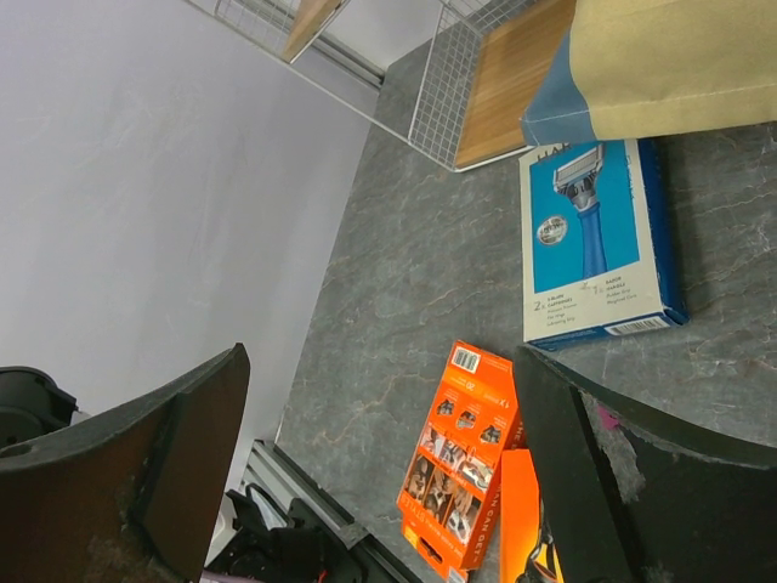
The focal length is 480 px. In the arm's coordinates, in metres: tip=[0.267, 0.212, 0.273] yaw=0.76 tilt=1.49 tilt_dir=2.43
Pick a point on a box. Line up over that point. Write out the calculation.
Box: at (600, 279)
Where the gripper would land: (724, 467)
Gap right in the image ≈ -0.023 m
Gap up in the image ≈ 0.135 m
Image right, in the arm's axes = (cos(yaw), sin(yaw)) = (cos(0.76), sin(0.76)) = (0.725, 0.689)
Image up, in the arm's axes = (-sin(yaw), cos(yaw)) = (-0.689, 0.725)
Move = gap right × image right + gap up × image up = -0.023 × (0.725, 0.689) + 0.135 × (-0.689, 0.725) = (-0.110, 0.082) m
Target = tip + move = (0.267, 0.212) + (-0.110, 0.082) = (0.157, 0.294) m
Distance to move = √((-0.110)² + 0.082²) = 0.137 m
Lined up before moving (within 0.02 m)? 0.137 ≥ 0.02, so no
